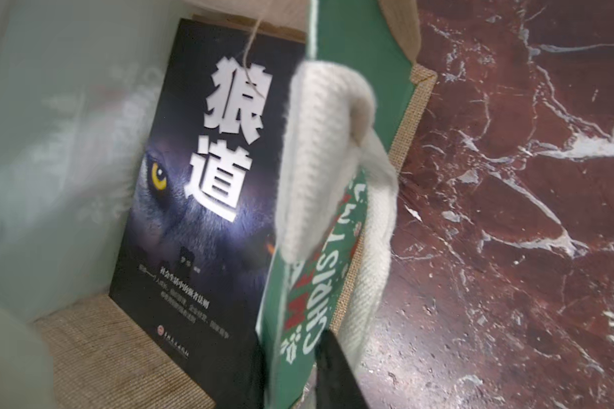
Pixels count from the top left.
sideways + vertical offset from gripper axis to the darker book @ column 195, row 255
left 6.4 centimeters, then down 6.9 centimeters
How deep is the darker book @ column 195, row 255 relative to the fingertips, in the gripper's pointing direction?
11.1 centimeters
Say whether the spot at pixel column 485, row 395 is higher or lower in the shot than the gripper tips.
lower
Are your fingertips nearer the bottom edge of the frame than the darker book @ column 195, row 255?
yes
